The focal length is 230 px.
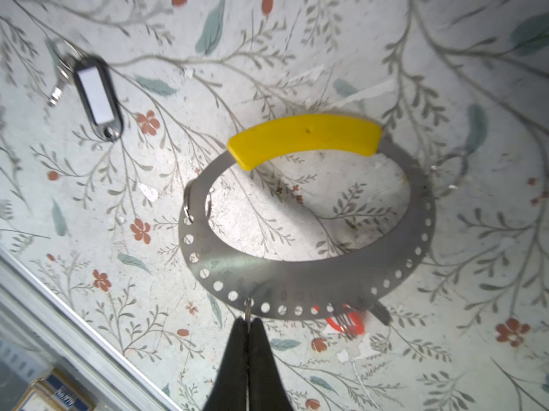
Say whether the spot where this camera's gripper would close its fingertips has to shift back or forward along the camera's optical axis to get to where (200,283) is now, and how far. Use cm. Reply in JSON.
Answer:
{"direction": "forward", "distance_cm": 7.1}

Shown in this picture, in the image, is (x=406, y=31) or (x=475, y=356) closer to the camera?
(x=406, y=31)

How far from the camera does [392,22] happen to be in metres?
0.12

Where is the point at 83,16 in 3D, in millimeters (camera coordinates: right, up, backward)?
(-116, 107, -125)

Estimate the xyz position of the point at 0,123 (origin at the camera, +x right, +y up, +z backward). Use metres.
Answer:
(-0.204, 0.057, -0.147)

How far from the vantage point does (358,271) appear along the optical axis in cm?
15.6

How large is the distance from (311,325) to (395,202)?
0.10m

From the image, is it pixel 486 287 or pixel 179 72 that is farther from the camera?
pixel 486 287

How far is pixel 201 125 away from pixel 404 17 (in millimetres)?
117

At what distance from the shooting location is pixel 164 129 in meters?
0.14

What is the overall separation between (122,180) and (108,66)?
0.07 meters

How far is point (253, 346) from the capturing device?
76mm

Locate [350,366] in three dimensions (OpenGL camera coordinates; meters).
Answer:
(0.054, -0.112, -0.180)

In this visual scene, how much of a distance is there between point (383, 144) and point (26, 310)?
0.33 meters

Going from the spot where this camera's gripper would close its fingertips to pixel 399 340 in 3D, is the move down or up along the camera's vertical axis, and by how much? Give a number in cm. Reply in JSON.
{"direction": "down", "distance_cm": 3.8}

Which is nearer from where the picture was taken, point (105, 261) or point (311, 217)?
point (311, 217)

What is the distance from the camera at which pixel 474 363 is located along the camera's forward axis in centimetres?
17.0

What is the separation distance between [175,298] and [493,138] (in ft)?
0.72

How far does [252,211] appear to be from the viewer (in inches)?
5.96

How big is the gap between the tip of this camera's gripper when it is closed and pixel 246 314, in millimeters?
74

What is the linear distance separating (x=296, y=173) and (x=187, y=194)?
2.87 inches

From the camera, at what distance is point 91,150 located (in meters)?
0.15

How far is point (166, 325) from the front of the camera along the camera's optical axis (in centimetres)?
18.6

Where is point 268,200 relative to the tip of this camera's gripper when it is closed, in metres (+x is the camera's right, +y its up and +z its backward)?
(0.007, 0.052, -0.054)

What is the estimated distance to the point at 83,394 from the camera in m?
0.21
